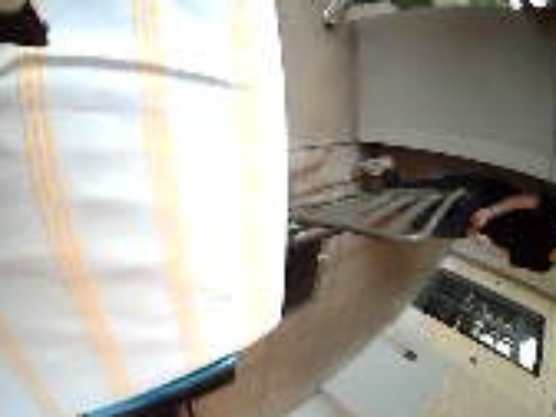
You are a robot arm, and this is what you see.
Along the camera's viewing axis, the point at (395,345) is 340 cm out.
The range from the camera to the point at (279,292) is 23 cm.
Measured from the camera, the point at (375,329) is 325 cm away.
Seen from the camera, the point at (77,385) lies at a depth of 12 cm.
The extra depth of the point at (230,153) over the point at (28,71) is 9 cm.
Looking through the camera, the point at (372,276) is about 244 cm away.
